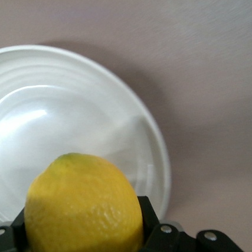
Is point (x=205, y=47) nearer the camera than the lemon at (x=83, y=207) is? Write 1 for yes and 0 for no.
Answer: 0
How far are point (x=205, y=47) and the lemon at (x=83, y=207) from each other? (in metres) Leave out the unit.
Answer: 0.142
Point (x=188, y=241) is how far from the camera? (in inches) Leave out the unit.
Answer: 4.4
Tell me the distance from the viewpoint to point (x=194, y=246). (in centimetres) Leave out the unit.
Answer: 10.9
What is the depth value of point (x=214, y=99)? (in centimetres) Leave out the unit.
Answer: 18.4
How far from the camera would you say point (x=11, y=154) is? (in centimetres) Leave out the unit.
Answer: 20.3
